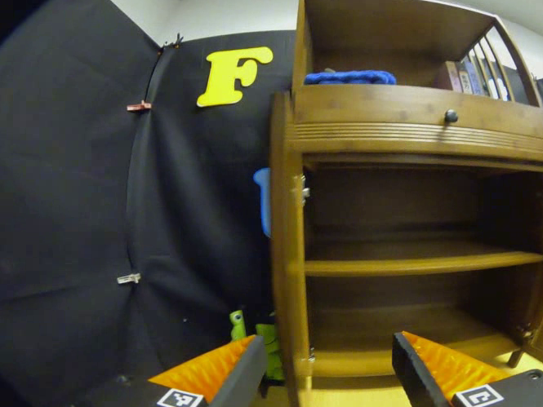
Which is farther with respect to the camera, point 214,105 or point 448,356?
point 214,105

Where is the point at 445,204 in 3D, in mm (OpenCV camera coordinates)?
(257, -1, 327)

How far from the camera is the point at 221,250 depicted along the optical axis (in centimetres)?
44.1

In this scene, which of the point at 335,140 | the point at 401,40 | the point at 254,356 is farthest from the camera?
the point at 401,40

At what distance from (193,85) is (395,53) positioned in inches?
14.24

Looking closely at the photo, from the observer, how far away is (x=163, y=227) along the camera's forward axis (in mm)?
464

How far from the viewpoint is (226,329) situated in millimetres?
448

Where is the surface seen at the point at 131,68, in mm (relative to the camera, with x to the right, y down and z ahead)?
(-310, -314, 420)

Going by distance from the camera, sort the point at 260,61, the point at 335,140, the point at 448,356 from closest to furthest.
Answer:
the point at 448,356 → the point at 335,140 → the point at 260,61

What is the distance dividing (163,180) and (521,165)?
1.717 feet

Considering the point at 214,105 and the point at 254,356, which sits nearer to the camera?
the point at 254,356

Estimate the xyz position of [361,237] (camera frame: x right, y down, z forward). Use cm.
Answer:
(12.9, 5.7, 35.9)

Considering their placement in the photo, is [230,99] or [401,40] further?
[230,99]

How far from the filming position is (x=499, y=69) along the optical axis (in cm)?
17.7

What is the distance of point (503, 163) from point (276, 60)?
407mm

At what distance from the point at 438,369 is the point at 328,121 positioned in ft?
0.639

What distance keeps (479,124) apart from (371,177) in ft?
0.678

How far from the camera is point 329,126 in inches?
7.50

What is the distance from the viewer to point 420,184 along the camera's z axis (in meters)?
0.337

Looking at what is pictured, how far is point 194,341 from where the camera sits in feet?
1.522

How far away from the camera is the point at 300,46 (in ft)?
0.693

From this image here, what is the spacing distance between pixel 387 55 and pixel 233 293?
20.72 inches

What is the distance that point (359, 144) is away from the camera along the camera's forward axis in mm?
184
